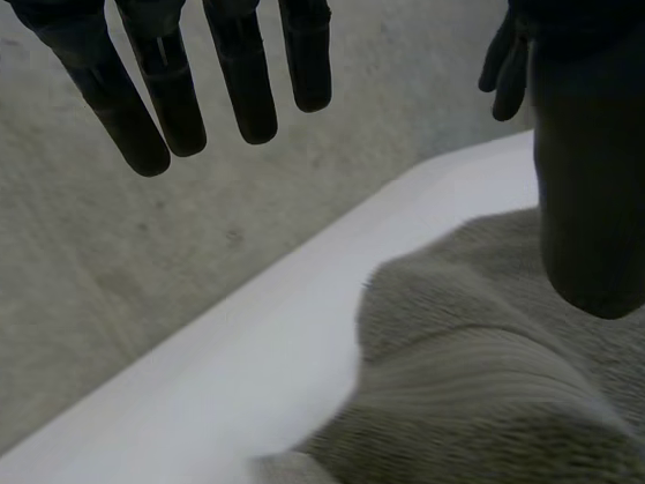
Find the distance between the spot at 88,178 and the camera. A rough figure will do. 583 mm, roughly.
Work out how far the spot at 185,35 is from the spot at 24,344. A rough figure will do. Straight line: 481 mm.
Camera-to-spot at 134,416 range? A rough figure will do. The depth is 431 mm.
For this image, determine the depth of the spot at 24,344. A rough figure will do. Depth: 531 mm.
